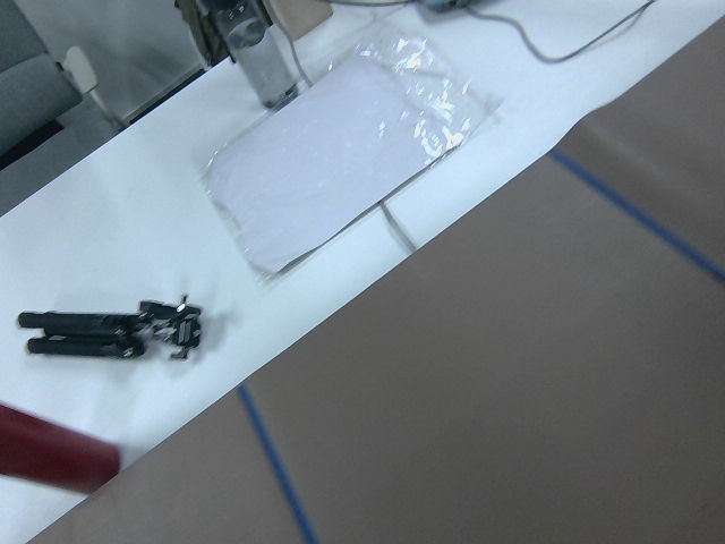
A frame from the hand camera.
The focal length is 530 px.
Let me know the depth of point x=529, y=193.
about 515 mm

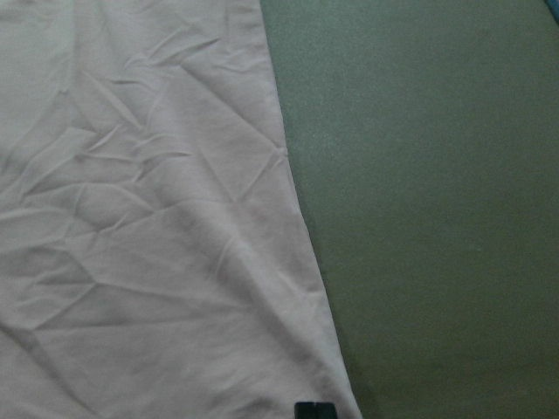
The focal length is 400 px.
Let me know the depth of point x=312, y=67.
about 222 mm

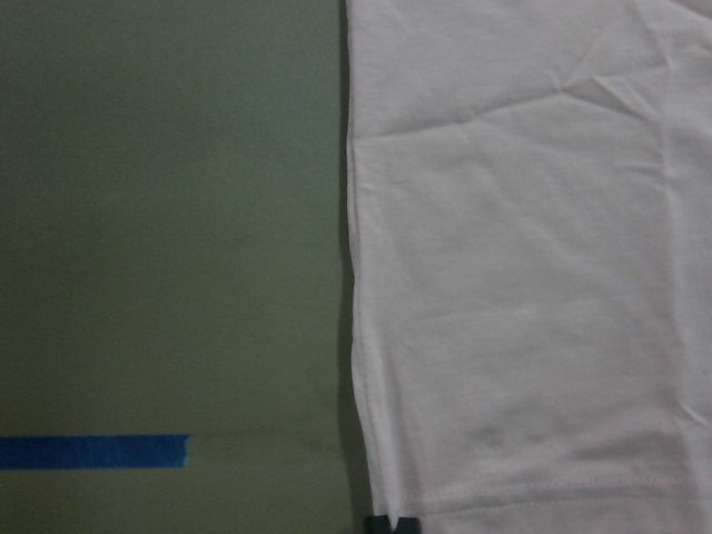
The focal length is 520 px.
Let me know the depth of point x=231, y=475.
about 170 mm

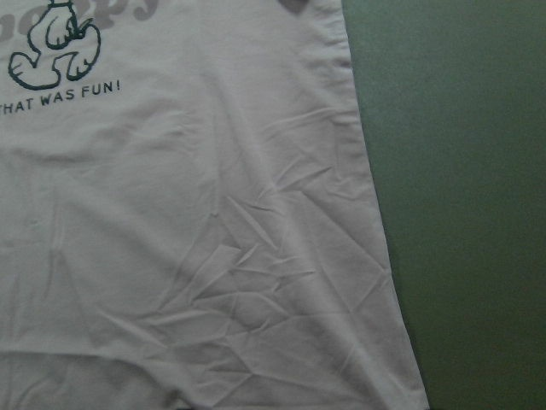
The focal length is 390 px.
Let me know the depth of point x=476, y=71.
about 286 mm

